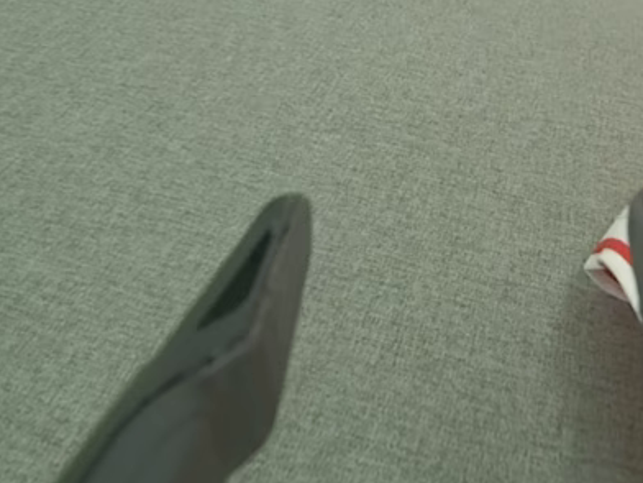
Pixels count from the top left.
(1) i need the depth for the spot at pixel column 123, row 268
A) 8.7 inches
B) 4.0 inches
C) 19.0 inches
D) 41.4 inches
Solution: A
(2) Which of the spot at pixel column 97, row 386 or the spot at pixel column 565, row 2 is the shorter distance from the camera?
A) the spot at pixel column 565, row 2
B) the spot at pixel column 97, row 386
Solution: B
(3) the depth at the spot at pixel column 627, row 431?
A) 2.1 inches
B) 3.9 inches
C) 7.4 inches
Solution: C
(4) What depth would a depth sensor at the camera report for the spot at pixel column 381, row 350?
A) 8.0 inches
B) 11.9 inches
C) 17.7 inches
D) 5.4 inches
Solution: A
